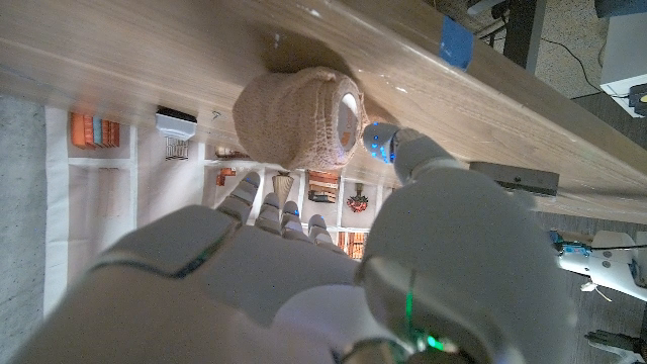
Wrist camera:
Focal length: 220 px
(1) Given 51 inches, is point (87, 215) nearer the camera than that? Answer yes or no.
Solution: Yes
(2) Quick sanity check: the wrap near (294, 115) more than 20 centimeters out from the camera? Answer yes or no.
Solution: No
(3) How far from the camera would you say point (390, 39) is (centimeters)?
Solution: Roughly 11.1 centimeters
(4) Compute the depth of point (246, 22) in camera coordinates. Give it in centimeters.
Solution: Roughly 11.9 centimeters
